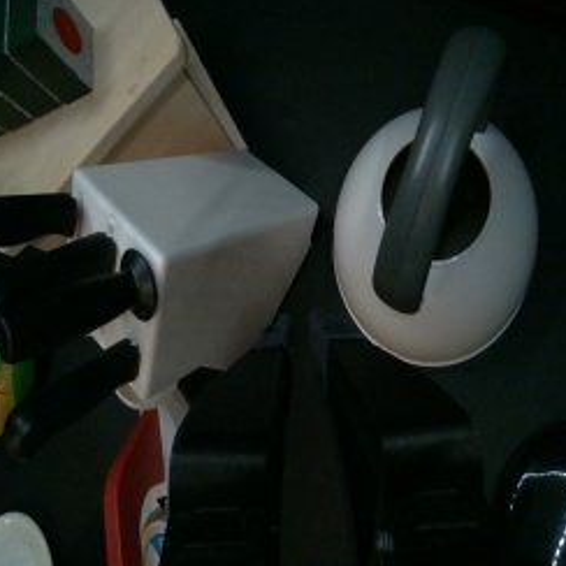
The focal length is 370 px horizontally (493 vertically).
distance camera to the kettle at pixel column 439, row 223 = 145 mm
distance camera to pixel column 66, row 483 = 309 mm
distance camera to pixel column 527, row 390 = 220 mm
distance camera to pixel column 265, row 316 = 260 mm
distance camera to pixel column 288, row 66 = 309 mm
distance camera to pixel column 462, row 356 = 214 mm
